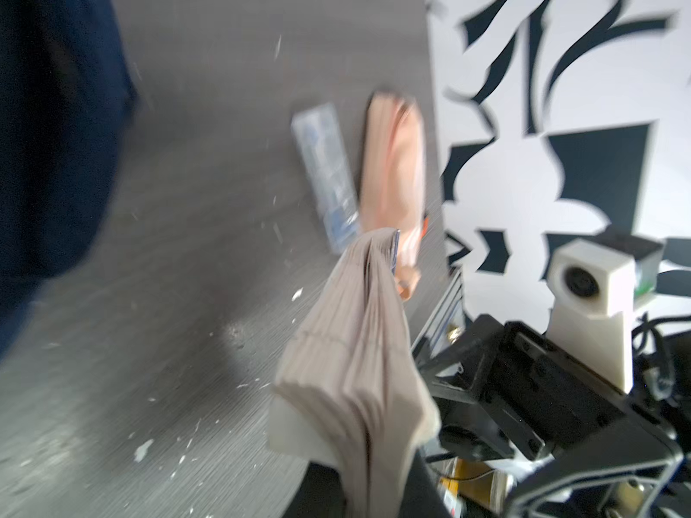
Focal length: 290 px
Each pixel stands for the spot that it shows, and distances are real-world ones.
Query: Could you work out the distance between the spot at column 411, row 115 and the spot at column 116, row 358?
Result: approximately 34.9cm
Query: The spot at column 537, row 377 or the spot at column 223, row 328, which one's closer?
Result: the spot at column 537, row 377
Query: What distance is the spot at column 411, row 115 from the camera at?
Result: approximately 34.8cm
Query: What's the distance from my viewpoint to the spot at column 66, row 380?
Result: approximately 15.0cm
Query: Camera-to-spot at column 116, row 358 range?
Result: approximately 16.5cm
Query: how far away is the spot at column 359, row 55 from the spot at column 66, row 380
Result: approximately 33.6cm
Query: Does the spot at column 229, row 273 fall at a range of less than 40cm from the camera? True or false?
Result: true
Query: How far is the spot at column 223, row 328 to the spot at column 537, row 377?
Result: approximately 20.9cm
